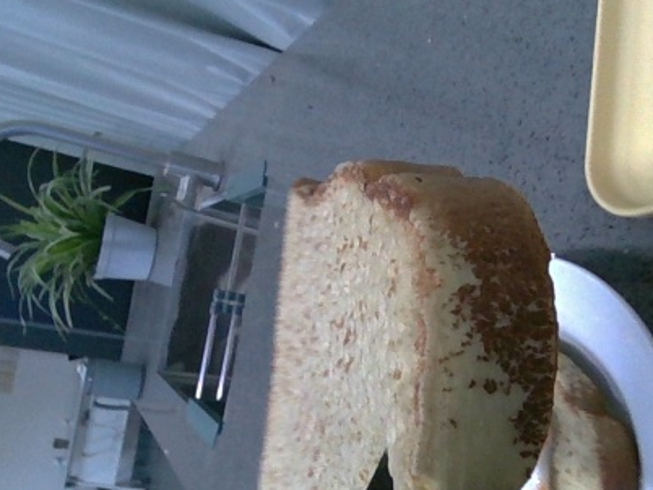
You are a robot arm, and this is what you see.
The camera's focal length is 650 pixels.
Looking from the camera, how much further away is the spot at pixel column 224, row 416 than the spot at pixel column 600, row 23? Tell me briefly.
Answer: Roughly 52.3 centimetres.
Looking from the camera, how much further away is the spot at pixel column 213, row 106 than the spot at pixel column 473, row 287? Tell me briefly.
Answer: Roughly 116.3 centimetres.
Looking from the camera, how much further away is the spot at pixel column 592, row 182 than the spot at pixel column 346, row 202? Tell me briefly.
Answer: Roughly 15.1 centimetres.
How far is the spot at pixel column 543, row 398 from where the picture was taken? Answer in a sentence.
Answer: I'd say 7.4 centimetres.
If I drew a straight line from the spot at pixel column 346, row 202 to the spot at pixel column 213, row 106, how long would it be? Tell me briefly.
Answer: Roughly 115.6 centimetres in a straight line.
